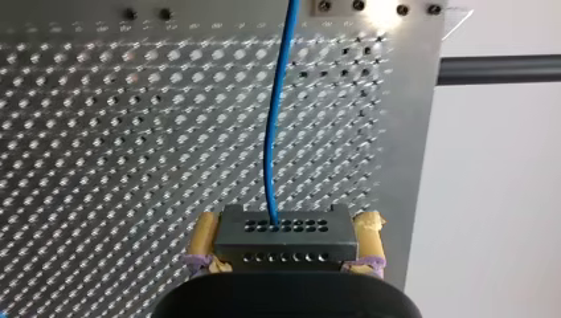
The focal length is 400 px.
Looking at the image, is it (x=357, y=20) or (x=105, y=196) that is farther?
(x=105, y=196)

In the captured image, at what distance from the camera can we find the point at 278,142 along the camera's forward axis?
0.407m

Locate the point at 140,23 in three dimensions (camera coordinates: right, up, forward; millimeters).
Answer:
(-124, 129, 352)

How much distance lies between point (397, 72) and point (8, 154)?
387 mm

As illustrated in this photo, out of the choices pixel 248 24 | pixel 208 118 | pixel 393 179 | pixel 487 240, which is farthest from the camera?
pixel 487 240

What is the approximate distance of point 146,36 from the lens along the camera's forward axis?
14.04 inches

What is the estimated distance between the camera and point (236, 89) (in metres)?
0.382

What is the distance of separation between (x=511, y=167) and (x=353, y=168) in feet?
0.650

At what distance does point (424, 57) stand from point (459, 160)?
5.45 inches

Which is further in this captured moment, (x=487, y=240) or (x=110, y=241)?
(x=487, y=240)

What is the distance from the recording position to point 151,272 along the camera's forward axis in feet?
1.496

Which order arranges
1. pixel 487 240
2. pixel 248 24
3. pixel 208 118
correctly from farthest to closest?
pixel 487 240
pixel 208 118
pixel 248 24

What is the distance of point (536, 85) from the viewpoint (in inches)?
17.08

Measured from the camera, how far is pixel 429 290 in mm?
525

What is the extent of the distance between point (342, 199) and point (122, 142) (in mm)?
236

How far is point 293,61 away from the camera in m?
0.376

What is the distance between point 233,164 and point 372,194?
156 mm

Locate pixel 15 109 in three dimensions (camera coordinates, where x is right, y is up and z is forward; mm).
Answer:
(-249, 57, 372)

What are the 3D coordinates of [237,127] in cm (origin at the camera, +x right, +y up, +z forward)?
(-4.5, 4.2, 39.7)

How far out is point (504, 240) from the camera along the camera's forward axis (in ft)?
1.678

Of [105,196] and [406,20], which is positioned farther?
[105,196]

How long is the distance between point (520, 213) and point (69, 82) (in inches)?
20.75

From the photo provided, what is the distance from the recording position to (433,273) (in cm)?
51.6
